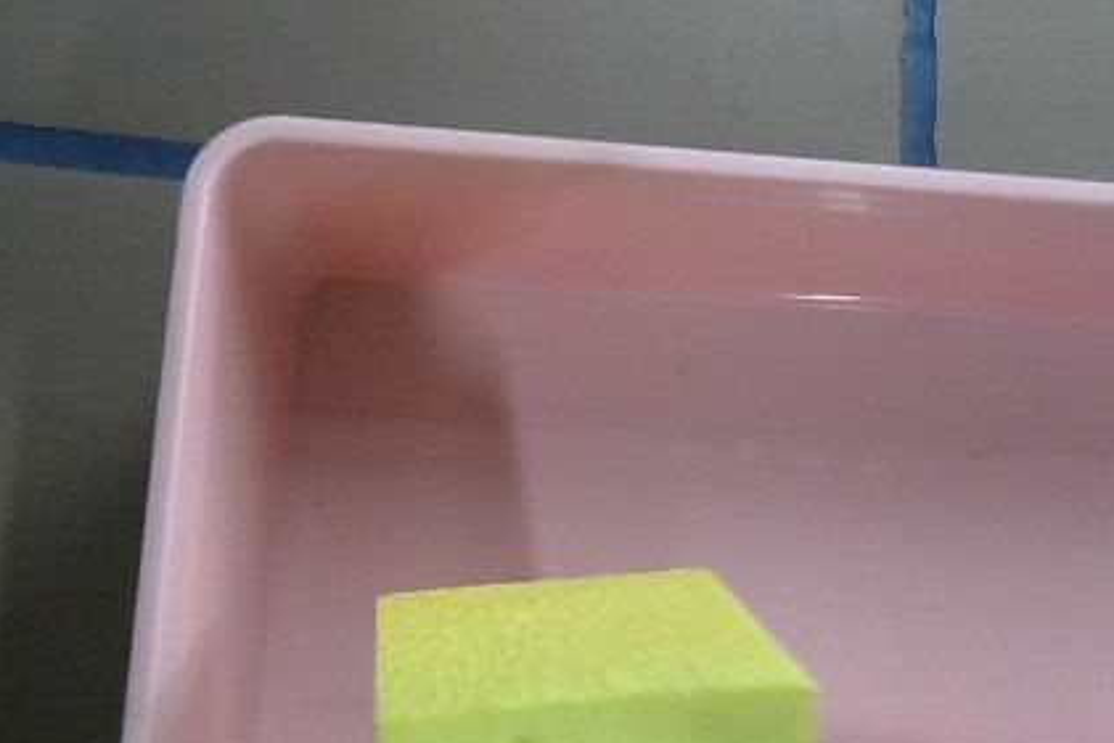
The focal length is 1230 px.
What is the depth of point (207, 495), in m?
0.216
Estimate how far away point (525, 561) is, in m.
0.293
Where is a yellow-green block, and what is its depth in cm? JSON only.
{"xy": [599, 707], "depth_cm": 16.1}
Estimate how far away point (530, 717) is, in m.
0.160
